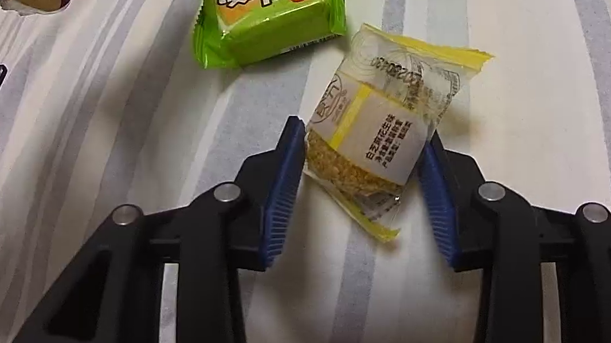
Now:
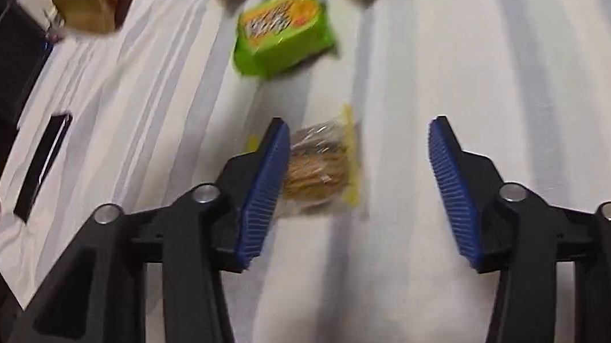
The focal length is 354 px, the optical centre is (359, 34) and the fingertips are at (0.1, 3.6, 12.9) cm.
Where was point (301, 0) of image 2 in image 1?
out of view
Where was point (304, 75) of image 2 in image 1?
[297, 70]
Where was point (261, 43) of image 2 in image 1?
[240, 16]
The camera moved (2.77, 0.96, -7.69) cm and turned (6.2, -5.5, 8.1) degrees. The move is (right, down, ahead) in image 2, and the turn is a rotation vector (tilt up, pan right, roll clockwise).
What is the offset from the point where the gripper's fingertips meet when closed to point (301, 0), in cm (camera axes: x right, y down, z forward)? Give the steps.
Match in image 1: out of view, so can't triangulate
Estimated depth ≈ 24.9 cm
Right of the camera = (x − centre x) × depth ÷ focal length = (301 − 359) × 24.9 ÷ 354 = -4.1 cm
Down from the camera = (y − centre y) × depth ÷ focal length = (0 − 34) × 24.9 ÷ 354 = -2.4 cm
Offset = (right, down, depth) − fingertips = (-4.1, -2.4, 24.9) − (0.1, 3.6, 12.9) = (-4.2, -6.0, 12.0) cm
Between the fingers? no
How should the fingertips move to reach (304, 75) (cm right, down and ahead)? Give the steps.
Match in image 1: (297, 70)
Lens distortion: small
Corrected for the turn = (297, 70) rotated by (-6.2, 5.5, -8.1) degrees = (339, 115)
Disparity in y = 115 − 75 = 40 px
Pixels from centre = 115 − 34 = 81 px
Depth = (focal length × move down − pixels from centre × move ahead) ÷ disparity = (354 × 0.96 − 81 × (-7.69)) ÷ 40 = (339.84 − (-622.89)) ÷ 40 = 962.73 ÷ 40 = 24.1 cm
Right of the camera = (x − centre x) × depth ÷ focal length = (304 − 359) × 24.1 ÷ 354 = -3.7 cm
Down from the camera = (y − centre y) × depth ÷ focal length = (75 − 34) × 24.1 ÷ 354 = 2.8 cm
Offset = (right, down, depth) − fingertips = (-3.7, 2.8, 24.1) − (0.1, 3.6, 12.9) = (-3.8, -0.8, 11.2) cm
Between the fingers? no
